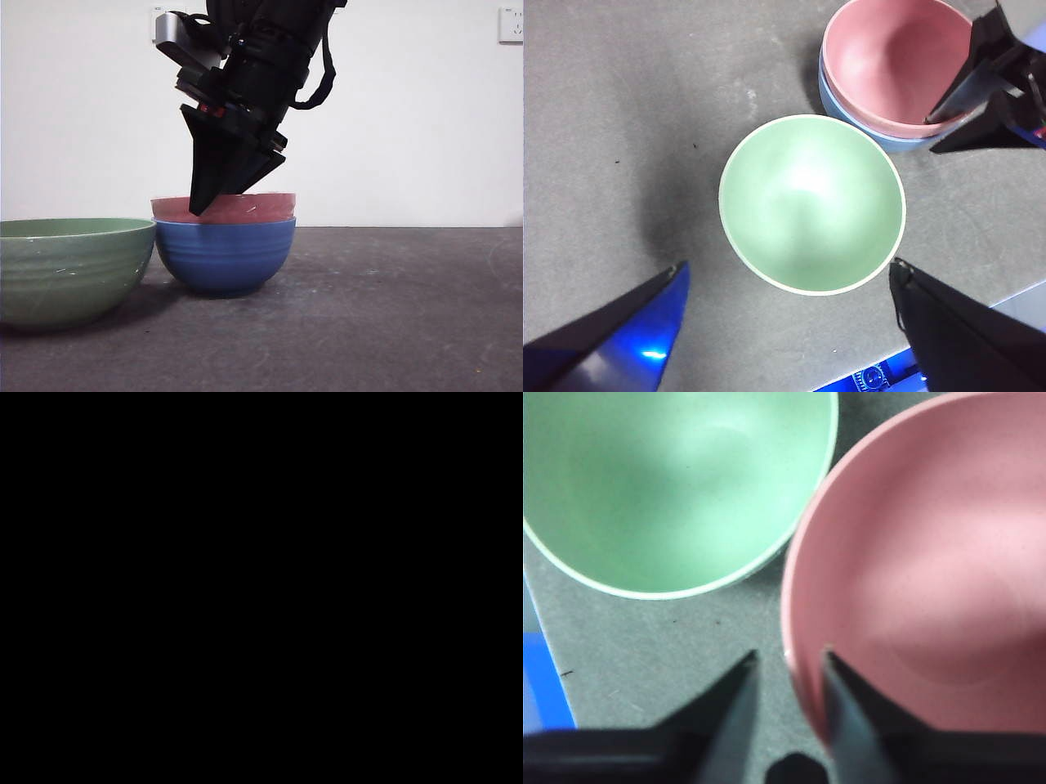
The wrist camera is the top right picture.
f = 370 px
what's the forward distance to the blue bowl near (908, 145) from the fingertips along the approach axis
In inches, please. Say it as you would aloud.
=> Nine inches
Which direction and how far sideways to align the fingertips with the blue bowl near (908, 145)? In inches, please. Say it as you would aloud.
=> Right: four inches
